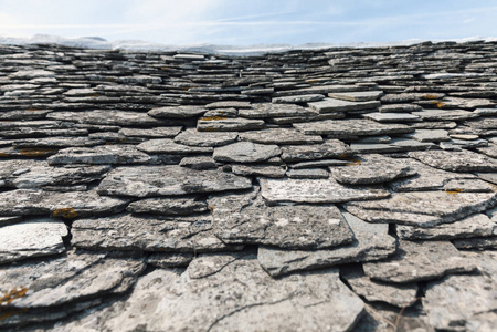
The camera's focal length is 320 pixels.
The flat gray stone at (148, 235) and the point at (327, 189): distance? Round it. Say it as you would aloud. forty-nine centimetres
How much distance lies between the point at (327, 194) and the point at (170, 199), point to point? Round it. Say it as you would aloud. forty-three centimetres
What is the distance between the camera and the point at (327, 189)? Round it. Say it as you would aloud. eighty-nine centimetres
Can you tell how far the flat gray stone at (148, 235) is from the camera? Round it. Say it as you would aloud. seventy-nine centimetres
